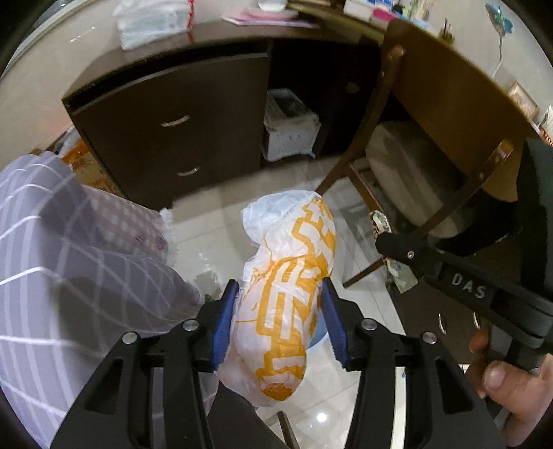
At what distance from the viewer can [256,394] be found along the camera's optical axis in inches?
3.39

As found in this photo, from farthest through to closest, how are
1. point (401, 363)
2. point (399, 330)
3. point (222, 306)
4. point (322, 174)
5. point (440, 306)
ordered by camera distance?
1. point (322, 174)
2. point (399, 330)
3. point (440, 306)
4. point (222, 306)
5. point (401, 363)

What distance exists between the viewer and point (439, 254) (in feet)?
0.273

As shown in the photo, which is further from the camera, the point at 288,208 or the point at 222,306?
the point at 288,208

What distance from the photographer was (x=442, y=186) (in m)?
0.511

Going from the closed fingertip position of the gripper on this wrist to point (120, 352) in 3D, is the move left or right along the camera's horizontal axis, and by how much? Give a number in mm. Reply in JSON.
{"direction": "left", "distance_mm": 55}

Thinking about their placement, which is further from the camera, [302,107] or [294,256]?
[302,107]

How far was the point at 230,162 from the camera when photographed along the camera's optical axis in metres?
0.782

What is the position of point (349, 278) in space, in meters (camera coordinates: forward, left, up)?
(0.811, -0.287, -0.192)

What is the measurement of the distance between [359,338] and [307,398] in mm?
784

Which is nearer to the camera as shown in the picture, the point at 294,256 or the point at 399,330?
the point at 294,256

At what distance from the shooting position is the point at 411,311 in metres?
0.682

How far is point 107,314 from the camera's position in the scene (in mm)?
95

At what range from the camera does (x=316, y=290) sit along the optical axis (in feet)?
0.342

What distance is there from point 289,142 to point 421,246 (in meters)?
0.838

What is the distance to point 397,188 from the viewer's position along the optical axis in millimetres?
498

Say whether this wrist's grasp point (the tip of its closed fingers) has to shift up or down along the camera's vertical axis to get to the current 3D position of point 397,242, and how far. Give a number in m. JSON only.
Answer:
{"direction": "up", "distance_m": 0.026}

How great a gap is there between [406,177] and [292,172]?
578mm

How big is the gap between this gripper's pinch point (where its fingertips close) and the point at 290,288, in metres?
0.035

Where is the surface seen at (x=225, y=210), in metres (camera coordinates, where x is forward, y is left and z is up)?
(0.862, 0.220, 0.084)

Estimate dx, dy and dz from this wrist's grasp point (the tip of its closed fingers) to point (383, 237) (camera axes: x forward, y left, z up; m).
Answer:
(0.016, -0.080, 0.029)

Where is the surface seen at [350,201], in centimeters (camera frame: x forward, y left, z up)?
(96.8, -34.8, 13.9)

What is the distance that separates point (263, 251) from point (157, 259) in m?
0.329

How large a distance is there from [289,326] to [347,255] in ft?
2.692

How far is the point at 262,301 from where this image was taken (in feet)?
0.302

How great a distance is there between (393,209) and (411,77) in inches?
15.81

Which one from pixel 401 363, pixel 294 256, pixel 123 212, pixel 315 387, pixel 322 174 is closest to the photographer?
pixel 401 363
